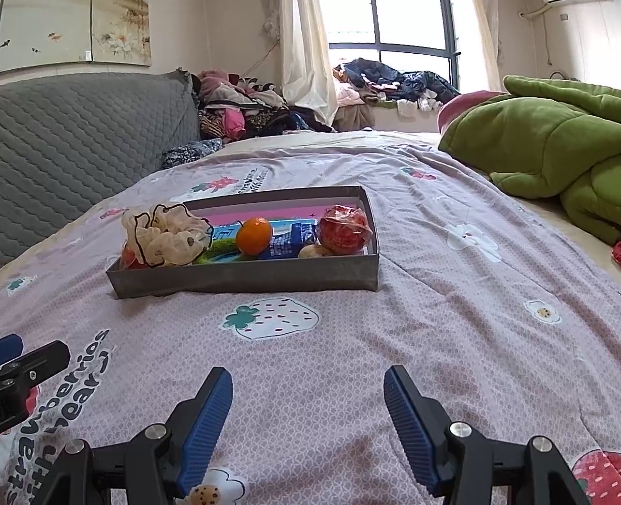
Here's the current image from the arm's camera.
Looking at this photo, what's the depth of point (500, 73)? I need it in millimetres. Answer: 2052 millimetres
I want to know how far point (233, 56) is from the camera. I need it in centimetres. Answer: 228.5 centimetres
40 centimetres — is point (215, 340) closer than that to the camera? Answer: Yes
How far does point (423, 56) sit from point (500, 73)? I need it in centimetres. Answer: 98.7 centimetres
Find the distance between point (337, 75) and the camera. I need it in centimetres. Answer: 252.6 centimetres
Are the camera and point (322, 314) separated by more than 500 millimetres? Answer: No
